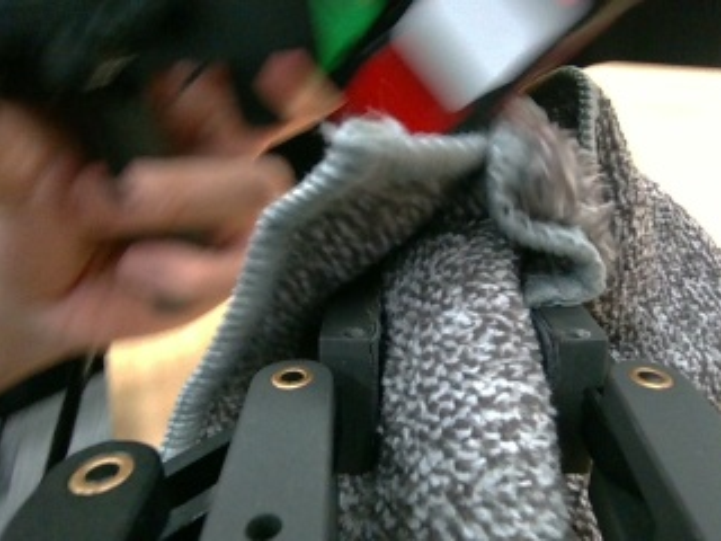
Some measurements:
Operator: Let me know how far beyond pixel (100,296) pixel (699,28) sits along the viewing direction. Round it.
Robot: It's 0.92 m deeper.
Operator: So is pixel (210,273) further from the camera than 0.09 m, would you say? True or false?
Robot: True
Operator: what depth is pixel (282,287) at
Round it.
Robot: The camera is 0.09 m from pixel (282,287).
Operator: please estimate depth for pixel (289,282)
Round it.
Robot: Around 0.09 m.
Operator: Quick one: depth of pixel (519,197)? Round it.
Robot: Its depth is about 0.08 m.
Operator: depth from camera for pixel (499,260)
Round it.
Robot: Roughly 0.08 m.
